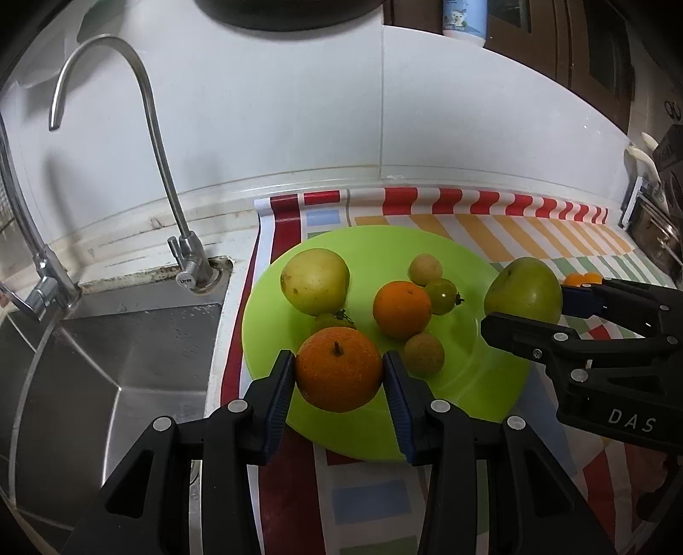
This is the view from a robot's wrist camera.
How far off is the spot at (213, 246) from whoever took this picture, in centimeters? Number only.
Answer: 29.2
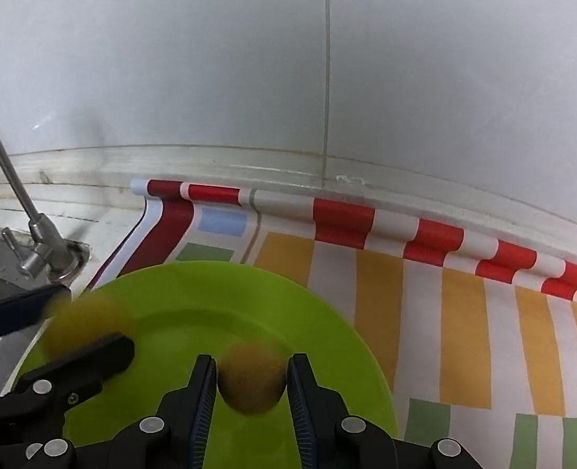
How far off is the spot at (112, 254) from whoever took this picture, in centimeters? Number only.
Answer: 24.4
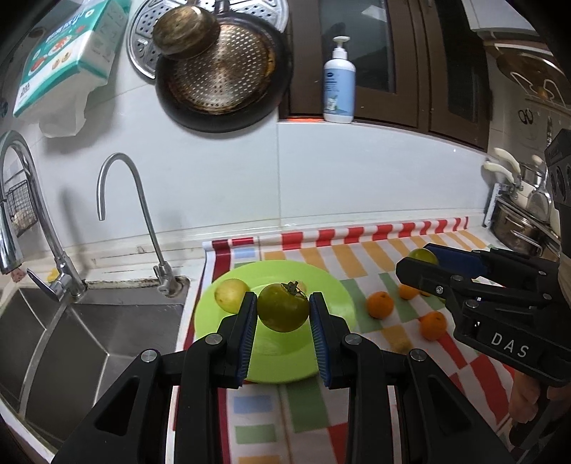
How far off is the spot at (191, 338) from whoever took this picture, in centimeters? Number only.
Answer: 25.9
